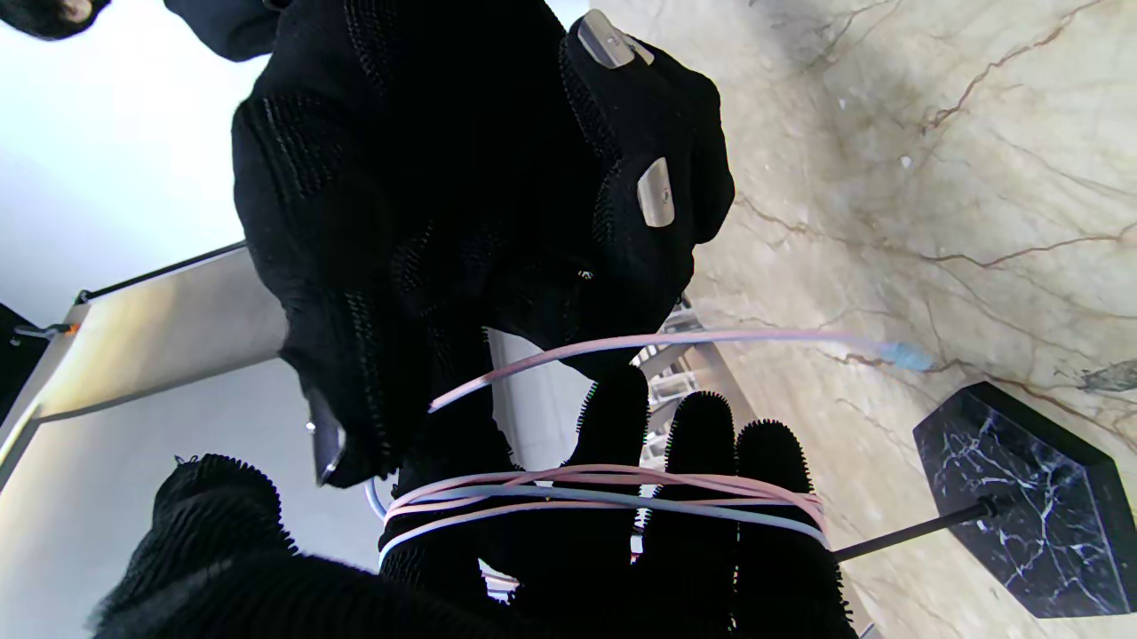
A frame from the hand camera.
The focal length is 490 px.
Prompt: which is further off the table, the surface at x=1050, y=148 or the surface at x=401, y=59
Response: The surface at x=401, y=59

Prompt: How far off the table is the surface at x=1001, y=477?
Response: 16 millimetres

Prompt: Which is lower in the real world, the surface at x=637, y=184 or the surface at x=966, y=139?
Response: The surface at x=966, y=139

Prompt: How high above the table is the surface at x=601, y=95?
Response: 141 millimetres

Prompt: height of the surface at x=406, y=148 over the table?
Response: 185 millimetres

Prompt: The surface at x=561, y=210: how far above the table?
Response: 155 millimetres

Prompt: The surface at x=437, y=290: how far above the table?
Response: 193 millimetres

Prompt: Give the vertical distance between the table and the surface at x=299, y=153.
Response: 200 millimetres

